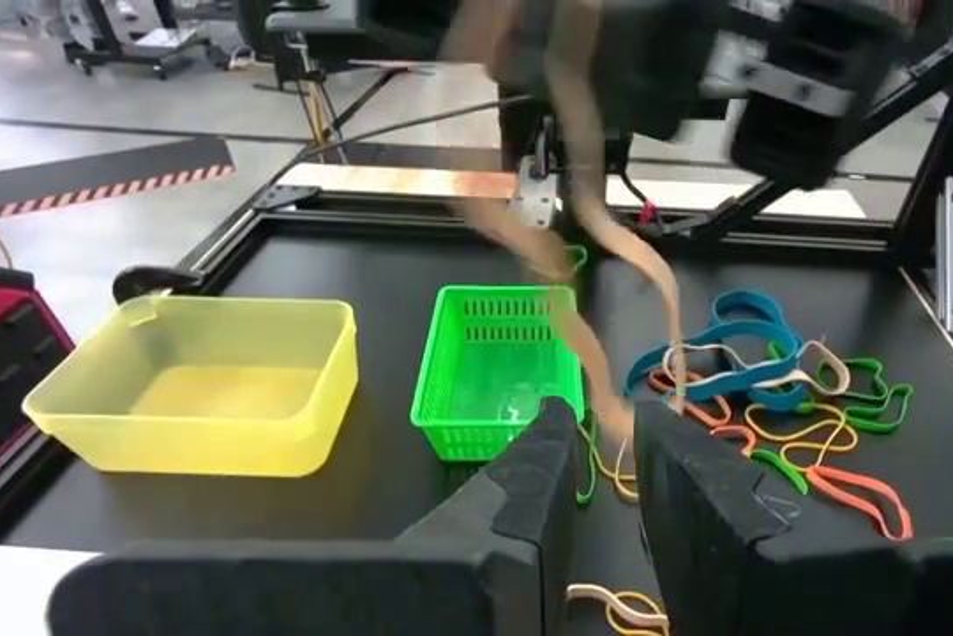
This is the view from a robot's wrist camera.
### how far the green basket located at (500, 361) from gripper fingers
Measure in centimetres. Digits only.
38.4

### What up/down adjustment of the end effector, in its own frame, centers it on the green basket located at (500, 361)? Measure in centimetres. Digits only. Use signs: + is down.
14.2

